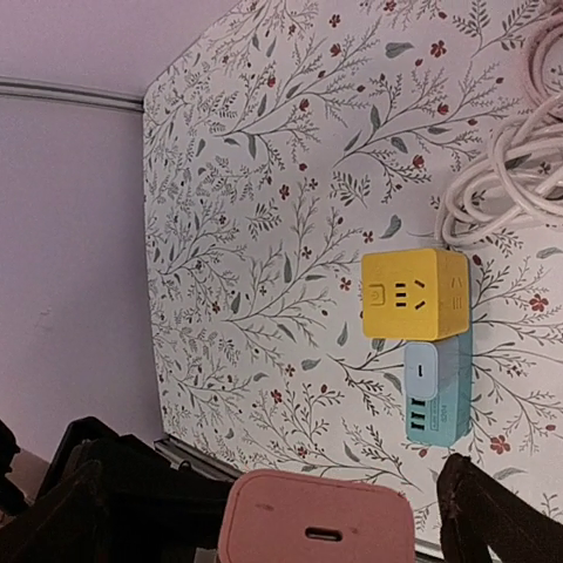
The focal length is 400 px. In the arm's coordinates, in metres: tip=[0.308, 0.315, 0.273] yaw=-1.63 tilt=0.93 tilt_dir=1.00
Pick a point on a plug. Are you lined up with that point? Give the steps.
Plug: at (438, 380)
Where the gripper would land if it went straight down: (530, 336)
Error right in the image ≈ -0.049 m
Error up in the image ≈ -0.023 m
Image right, in the arm's axes = (cos(yaw), sin(yaw)) = (cos(-1.63), sin(-1.63)) = (-0.059, -0.998)
Image up, in the arm's axes = (-sin(yaw), cos(yaw)) = (0.998, -0.059)
Move = error right * image right + error up * image up = -0.049 * (-0.059, -0.998) + (-0.023) * (0.998, -0.059) = (-0.020, 0.050) m
Target = tip + move = (0.308, 0.315) + (-0.020, 0.050) = (0.288, 0.365) m
Length of the move = sqrt((-0.020)^2 + 0.050^2) = 0.054 m
Lined up (within 0.02 m)? 0.054 >= 0.02, so no
